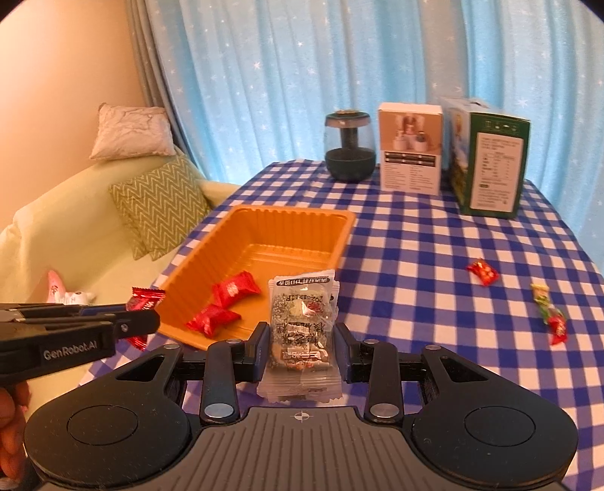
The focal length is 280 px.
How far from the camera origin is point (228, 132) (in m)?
1.21

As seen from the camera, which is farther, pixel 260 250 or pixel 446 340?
pixel 260 250

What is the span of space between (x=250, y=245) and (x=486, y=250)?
408 millimetres

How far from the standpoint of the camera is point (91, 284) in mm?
1057

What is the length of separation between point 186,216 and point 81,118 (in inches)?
34.50

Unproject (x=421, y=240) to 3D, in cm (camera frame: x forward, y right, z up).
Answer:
(43.9, 20.0, 3.5)

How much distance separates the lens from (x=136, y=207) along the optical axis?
3.533ft

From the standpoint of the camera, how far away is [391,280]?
1.270 feet

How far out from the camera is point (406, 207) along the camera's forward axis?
1.737 ft

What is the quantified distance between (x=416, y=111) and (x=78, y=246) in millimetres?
1365

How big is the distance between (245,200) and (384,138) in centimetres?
34.6

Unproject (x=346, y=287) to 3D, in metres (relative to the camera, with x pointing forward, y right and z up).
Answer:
(0.391, 0.063, -0.036)

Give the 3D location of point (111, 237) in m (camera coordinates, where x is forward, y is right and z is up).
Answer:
(1.121, -0.900, 0.114)

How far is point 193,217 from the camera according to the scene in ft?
4.02

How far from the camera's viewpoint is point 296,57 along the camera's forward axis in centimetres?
79.2

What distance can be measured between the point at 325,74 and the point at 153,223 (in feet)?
3.02

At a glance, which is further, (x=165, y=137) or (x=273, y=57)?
(x=165, y=137)

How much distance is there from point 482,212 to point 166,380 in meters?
0.57

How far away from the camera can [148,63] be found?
1104mm

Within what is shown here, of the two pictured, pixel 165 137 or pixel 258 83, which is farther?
pixel 165 137

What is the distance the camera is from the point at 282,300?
6.22 inches

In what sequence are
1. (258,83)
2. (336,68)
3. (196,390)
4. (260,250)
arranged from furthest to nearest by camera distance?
(258,83), (336,68), (260,250), (196,390)

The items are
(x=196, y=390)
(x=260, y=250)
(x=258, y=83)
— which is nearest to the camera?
(x=196, y=390)
